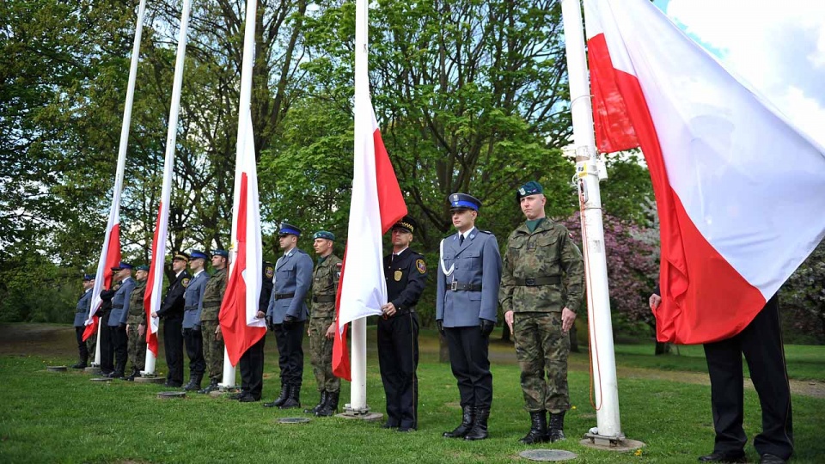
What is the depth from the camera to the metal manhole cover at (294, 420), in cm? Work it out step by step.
Edge pixels: (277, 420), (310, 420)
Actual span across the view ≈ 33.2 cm
Span in the image = 310 - 277 = 33 px
Focal length ≈ 630 px
Distance from the camera = focal length * actual span / span in the image = 630 * 33.2 / 33 = 633.8 cm
